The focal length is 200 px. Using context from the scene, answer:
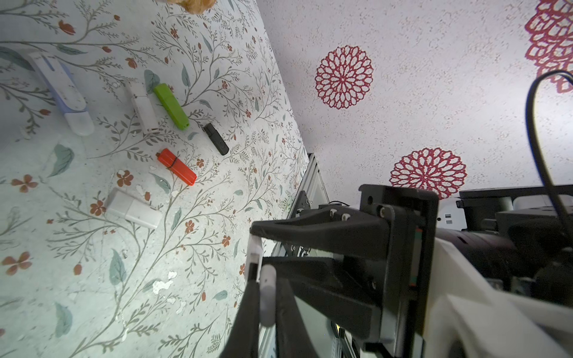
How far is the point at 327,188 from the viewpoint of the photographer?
891 millimetres

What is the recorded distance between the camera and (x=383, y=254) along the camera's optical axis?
0.118 metres

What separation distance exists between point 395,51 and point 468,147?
0.379m

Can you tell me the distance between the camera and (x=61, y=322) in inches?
6.39

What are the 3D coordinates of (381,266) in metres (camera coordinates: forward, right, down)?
(0.121, 0.066, 0.051)

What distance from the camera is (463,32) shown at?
0.512 m

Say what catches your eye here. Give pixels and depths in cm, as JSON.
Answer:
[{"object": "black drive", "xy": [215, 138], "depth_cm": 33.8}, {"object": "green drive", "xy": [171, 107], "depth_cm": 27.5}, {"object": "red drive", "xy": [176, 167], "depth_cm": 26.6}, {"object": "slim white usb drive", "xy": [267, 303], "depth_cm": 7.6}]

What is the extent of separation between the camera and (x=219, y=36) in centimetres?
40.0

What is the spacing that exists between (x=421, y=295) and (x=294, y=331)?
0.099 meters

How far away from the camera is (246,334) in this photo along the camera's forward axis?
62 mm

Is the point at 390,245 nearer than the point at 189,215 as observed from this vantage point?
Yes

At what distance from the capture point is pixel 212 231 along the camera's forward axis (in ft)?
1.011

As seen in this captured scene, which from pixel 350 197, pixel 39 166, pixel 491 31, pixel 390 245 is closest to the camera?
pixel 390 245

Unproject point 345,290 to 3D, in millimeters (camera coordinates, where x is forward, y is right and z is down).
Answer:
(131, 48, 69)

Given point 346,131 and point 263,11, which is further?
point 346,131

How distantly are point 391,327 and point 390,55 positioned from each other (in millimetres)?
680

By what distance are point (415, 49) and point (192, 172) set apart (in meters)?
0.665

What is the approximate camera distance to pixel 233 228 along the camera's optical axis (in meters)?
0.345
